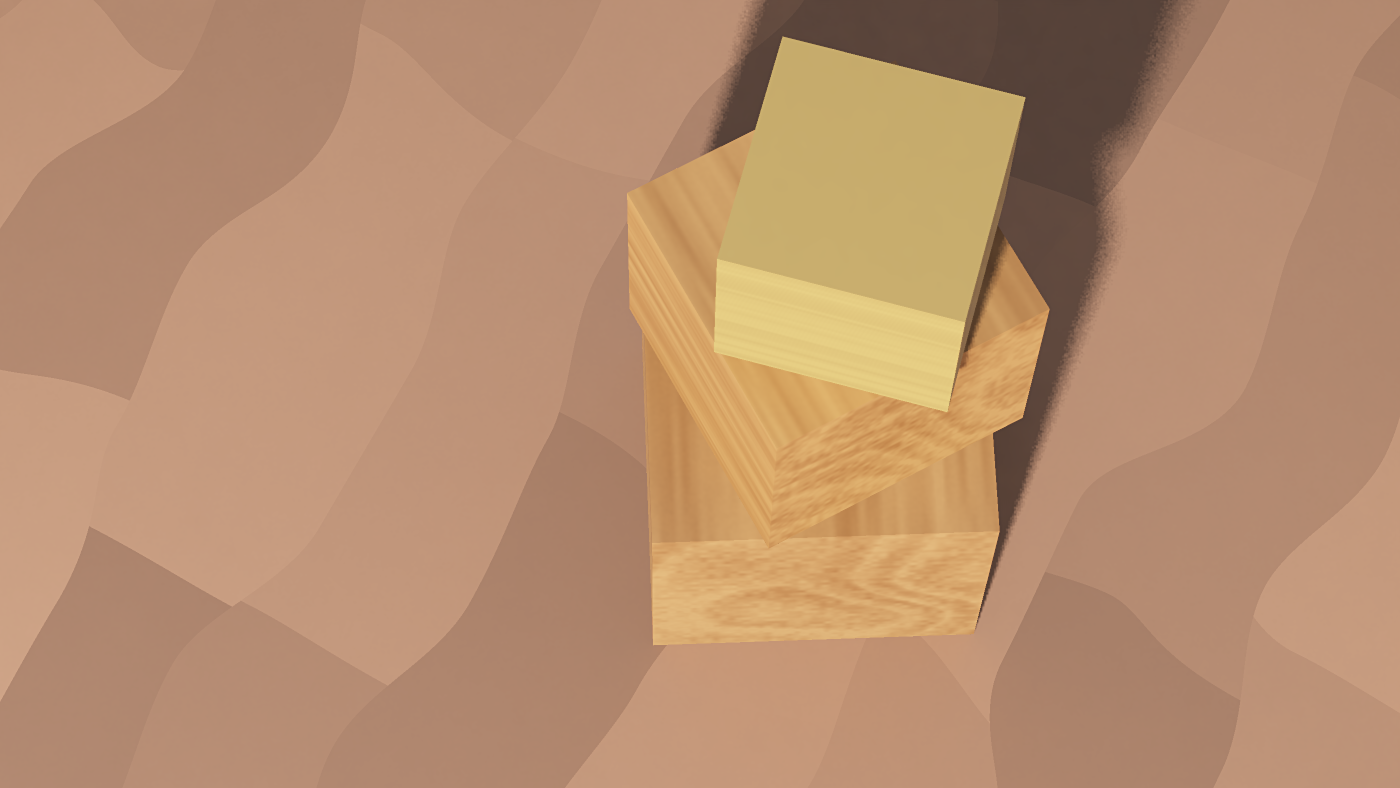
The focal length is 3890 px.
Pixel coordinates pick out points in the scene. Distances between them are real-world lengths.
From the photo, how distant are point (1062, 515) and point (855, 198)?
116mm

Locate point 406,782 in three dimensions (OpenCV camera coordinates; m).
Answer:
(-0.040, 0.053, 0.531)

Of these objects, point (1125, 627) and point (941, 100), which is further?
point (1125, 627)

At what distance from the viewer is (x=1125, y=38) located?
572mm

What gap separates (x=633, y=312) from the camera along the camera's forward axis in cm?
50.6

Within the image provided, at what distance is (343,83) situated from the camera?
0.57 meters

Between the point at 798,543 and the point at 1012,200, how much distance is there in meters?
0.09

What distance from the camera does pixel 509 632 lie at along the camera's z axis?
53.8 cm

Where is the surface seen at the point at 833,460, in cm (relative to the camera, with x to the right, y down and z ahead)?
(1.6, 0.8, 47.7)

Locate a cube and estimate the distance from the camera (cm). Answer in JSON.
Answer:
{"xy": [864, 223], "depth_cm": 44.0}

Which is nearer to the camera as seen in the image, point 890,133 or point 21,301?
point 890,133

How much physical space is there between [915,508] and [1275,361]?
80 millimetres

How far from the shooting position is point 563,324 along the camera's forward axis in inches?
21.84

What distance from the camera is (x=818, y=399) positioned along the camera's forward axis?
0.46m

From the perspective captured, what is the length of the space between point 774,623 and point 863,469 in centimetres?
5.0

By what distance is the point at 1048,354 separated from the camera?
0.55m

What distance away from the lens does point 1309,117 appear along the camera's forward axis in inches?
22.34

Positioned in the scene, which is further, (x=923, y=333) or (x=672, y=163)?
(x=672, y=163)
